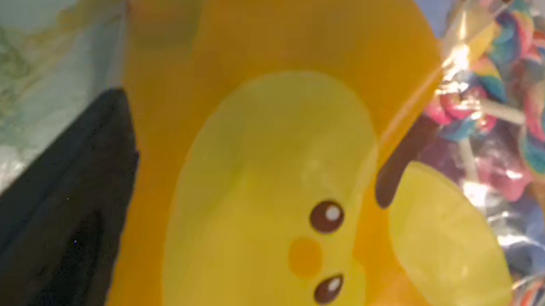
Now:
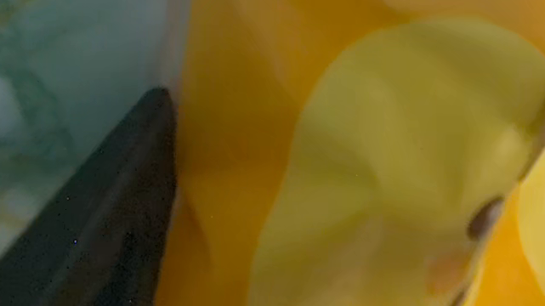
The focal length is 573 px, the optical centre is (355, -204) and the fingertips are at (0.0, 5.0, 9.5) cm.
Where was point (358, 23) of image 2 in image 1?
[229, 81]
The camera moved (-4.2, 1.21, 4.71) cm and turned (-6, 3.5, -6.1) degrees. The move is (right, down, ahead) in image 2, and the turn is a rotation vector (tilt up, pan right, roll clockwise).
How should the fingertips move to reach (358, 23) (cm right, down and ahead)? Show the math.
Match in image 1: (229, 81)
Lens distortion: small
With the camera's turn undone = (229, 81) rotated by (6, -3.5, 6.1) degrees = (172, -2)
Shift in x = 172 - 358 = -186 px
Pixels from centre = 172 - 355 = -183 px
Depth = (focal length * move right - pixels from centre * move ahead) / shift = (573 * (-4.2) - (-183) * 4.71) / (-186) = (-2406.6 - (-861.93)) / (-186) = -1544.67 / (-186) = 8.3 cm
Right of the camera: about 0.0 cm
Down from the camera: about 3.1 cm
Offset = (right, down, depth) - fingertips = (0.0, 3.1, 8.3) - (0.0, 5.0, 9.5) = (0.0, -1.9, -1.2) cm
Between the fingers? no
